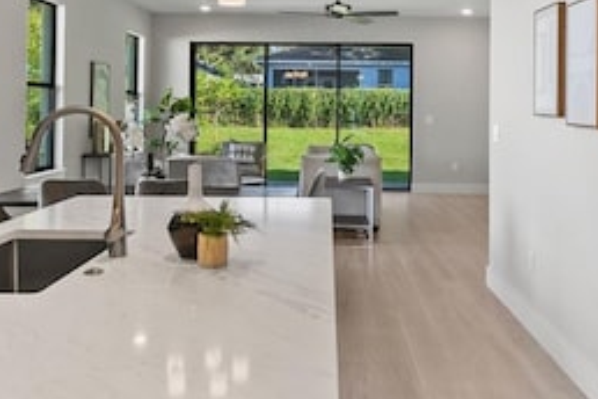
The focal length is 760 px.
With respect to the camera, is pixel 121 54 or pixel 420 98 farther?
pixel 420 98

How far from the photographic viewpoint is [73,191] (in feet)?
15.2

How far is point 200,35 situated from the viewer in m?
11.7

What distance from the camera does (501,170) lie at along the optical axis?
209 inches

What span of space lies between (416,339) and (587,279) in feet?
3.74

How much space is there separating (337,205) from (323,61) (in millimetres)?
4609

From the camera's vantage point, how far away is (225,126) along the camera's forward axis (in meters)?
11.9

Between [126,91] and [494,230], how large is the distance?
6.42 metres

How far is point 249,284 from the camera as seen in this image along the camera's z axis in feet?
5.90

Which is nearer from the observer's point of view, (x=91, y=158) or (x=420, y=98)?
(x=91, y=158)

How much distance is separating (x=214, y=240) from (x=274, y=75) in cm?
1001

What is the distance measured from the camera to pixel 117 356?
1.29 meters

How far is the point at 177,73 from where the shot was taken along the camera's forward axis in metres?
11.8

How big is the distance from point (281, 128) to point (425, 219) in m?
3.56

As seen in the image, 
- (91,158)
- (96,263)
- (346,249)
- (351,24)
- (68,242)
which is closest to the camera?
(96,263)

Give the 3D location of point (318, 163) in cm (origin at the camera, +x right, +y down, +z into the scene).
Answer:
(24, -44, 888)

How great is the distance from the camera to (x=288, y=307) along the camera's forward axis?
1.61 m

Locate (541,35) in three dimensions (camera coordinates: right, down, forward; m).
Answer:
(1.35, -0.91, 4.12)

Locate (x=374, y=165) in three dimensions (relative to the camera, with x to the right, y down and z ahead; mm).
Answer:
(849, -396, 8524)

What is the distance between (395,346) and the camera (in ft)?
14.0

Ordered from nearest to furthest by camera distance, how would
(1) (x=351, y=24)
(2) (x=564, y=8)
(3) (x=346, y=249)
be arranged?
(2) (x=564, y=8) < (3) (x=346, y=249) < (1) (x=351, y=24)

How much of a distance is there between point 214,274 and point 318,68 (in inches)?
397

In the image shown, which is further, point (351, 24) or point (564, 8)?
point (351, 24)
